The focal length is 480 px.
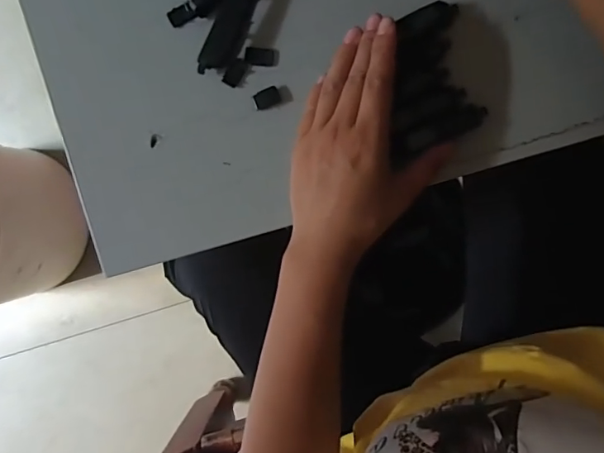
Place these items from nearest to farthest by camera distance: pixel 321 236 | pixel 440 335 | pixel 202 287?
pixel 321 236
pixel 202 287
pixel 440 335

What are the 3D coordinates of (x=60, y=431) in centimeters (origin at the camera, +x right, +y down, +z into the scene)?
(-55.5, 47.3, 111.3)

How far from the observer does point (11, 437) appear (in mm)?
1082

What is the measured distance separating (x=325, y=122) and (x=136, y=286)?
83.4 centimetres

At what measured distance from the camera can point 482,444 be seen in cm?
25.1

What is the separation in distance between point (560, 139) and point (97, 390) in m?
1.084

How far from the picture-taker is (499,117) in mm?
343

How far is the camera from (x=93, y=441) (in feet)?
3.684

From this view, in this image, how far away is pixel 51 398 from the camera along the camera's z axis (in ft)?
3.584

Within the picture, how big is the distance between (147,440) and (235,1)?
99.1 cm

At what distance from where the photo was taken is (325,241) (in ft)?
1.061

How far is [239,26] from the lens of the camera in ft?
1.166

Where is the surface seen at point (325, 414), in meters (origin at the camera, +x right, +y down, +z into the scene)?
(0.016, 0.127, 0.326)

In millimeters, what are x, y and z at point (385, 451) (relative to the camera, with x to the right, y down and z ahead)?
(49, 132, 283)

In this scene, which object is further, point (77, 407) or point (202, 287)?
point (77, 407)

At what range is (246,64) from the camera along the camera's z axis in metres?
0.362

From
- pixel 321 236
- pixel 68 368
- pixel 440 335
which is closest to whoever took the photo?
pixel 321 236

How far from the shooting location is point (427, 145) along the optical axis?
34.6cm

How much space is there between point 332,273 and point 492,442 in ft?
0.441

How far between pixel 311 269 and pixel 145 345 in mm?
811

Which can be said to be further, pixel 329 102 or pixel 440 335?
pixel 440 335

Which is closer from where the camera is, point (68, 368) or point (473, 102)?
point (473, 102)

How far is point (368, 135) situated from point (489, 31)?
0.402 ft
